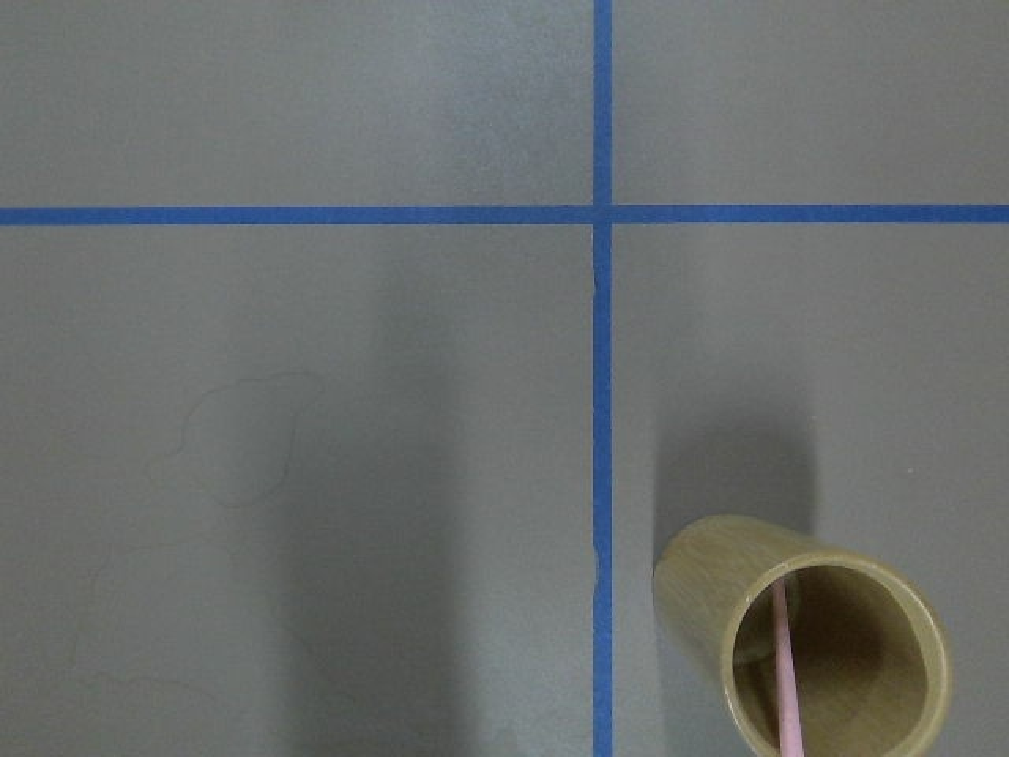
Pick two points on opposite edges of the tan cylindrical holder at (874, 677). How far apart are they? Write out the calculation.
True span ≈ 10.8 cm
Edges: (672, 636), (943, 636)
Span in pixels = 943 − 672 = 271 px
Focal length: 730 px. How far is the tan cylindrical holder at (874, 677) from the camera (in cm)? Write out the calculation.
Distance from the camera = focal length × true span ÷ span in pixels = 730 × 10.8 ÷ 271 = 29.1 cm
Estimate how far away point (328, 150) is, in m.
0.410
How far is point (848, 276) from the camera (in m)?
0.396
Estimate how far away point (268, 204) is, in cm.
40.8
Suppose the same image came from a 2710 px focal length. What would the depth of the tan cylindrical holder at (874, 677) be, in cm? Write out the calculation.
Distance from the camera = focal length × true span ÷ span in pixels = 2710 × 10.8 ÷ 271 = 108.0 cm
